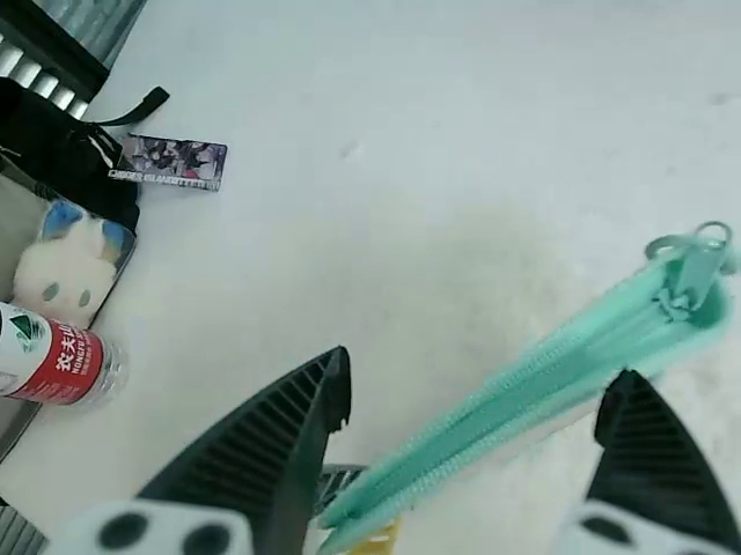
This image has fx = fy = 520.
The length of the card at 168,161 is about 10 cm.
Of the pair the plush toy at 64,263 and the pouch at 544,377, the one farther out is the plush toy.
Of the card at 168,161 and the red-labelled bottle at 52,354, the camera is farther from the card.
